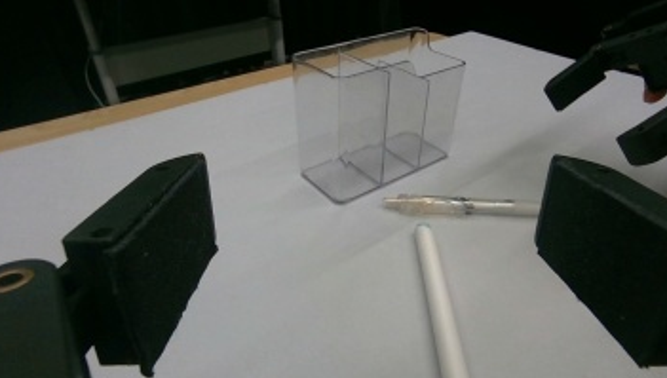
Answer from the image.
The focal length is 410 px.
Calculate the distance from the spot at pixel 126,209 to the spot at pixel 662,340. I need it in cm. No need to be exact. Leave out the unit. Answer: 10
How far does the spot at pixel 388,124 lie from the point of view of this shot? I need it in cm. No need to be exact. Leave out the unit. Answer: 30
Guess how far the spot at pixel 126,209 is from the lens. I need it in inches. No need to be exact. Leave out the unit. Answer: 3
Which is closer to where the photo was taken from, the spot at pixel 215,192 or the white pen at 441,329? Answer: white pen at 441,329
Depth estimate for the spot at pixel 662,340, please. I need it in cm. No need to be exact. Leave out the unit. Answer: 7
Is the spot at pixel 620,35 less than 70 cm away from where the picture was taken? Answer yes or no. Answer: Yes.
